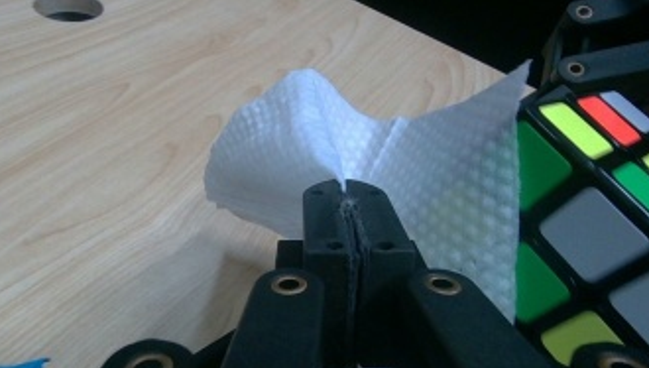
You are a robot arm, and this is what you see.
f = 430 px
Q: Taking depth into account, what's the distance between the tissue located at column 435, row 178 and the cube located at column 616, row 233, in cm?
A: 4.5 cm
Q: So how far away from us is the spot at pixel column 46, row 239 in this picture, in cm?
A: 19.2 cm
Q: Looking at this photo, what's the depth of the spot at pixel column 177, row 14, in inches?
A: 14.3 in
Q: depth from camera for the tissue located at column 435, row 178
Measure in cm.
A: 11.4 cm
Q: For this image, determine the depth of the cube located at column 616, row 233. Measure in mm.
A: 108 mm
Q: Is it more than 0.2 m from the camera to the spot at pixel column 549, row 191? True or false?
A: false
